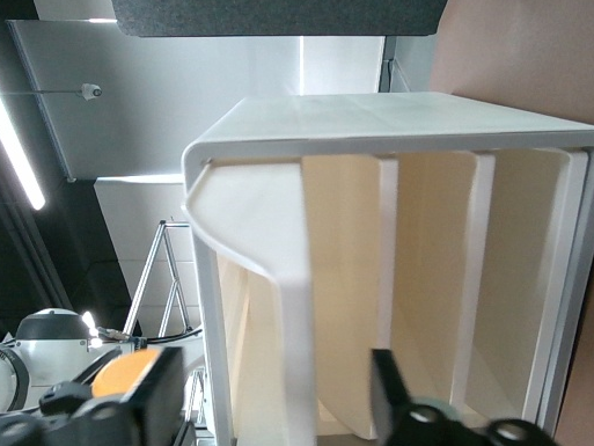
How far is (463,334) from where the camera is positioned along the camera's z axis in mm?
363

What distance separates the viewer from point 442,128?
30.9cm

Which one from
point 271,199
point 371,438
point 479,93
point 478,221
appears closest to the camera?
point 271,199

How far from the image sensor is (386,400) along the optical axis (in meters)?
0.125

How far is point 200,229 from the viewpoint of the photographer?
195 mm

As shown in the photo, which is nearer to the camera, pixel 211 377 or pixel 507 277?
pixel 211 377

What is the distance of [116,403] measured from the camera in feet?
0.385

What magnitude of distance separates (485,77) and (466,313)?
11.78 inches

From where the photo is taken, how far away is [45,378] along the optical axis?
1.609 ft

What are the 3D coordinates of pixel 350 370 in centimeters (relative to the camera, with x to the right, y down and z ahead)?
(4.9, 13.5, 41.4)

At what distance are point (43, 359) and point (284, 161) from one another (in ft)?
1.282

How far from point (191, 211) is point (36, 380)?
393mm

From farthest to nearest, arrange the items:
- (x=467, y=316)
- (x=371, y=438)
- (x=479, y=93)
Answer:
(x=479, y=93) > (x=371, y=438) > (x=467, y=316)

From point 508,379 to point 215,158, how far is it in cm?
33.6

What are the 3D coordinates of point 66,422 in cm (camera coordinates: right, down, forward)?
(-6.0, 5.2, 11.8)

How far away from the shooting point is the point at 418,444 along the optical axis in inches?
3.93

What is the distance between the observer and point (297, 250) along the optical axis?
0.173 metres

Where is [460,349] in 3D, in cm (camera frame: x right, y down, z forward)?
(13.4, 10.4, 36.8)

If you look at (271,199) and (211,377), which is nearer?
(271,199)

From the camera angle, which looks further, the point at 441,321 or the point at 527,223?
the point at 441,321

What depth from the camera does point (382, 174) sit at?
1.000 ft

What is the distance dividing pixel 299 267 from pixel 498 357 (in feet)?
1.151

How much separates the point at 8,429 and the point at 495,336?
1.384 feet
